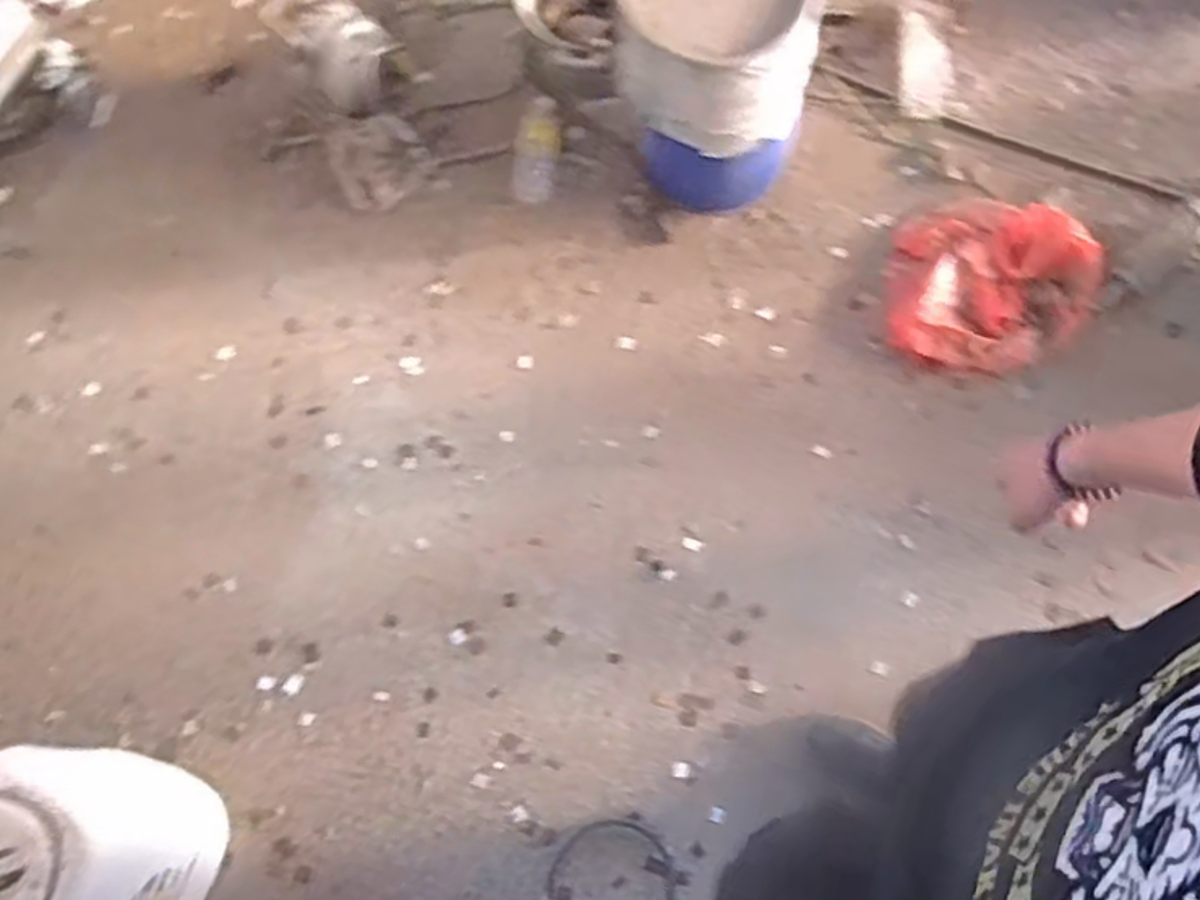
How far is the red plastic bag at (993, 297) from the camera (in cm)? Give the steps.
Edge pixels: (883, 283), (1103, 283)
Actual span ≈ 41.1 cm
Span in pixels = 1103 − 883 = 220 px
Focal length ≈ 920 px
Depth = focal length × actual span / span in pixels = 920 × 41.1 / 220 = 171.9 cm
